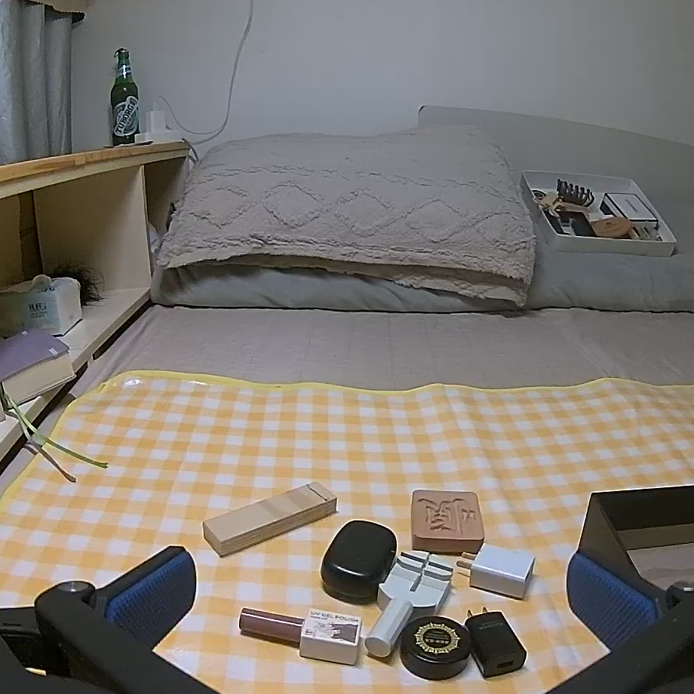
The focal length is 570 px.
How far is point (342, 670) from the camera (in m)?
0.36
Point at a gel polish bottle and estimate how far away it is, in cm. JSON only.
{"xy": [306, 631], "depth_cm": 36.1}
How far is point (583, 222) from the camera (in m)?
1.15
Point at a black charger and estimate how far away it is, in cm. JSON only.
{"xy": [496, 641], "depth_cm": 36.7}
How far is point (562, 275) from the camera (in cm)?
109.3
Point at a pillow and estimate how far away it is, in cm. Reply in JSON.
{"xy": [345, 210], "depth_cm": 97.6}
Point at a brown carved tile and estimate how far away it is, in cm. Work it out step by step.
Location: (447, 520)
Opposite edges: (410, 522), (483, 522)
Apparent size = 483 - 410 = 73 px
Actual size ≈ 6.6 cm
Depth = focal length * actual size / apparent size = 570 * 6.6 / 73 = 51.5 cm
